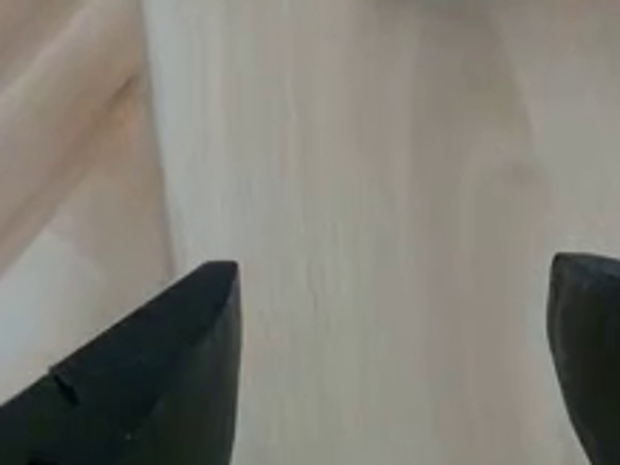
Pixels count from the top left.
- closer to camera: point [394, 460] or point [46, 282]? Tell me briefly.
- Looks like point [394, 460].
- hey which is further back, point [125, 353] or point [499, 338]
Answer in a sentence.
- Point [499, 338] is the more distant one.
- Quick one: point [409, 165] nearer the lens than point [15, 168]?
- yes
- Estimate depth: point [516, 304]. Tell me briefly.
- Estimated at 18.1 centimetres.
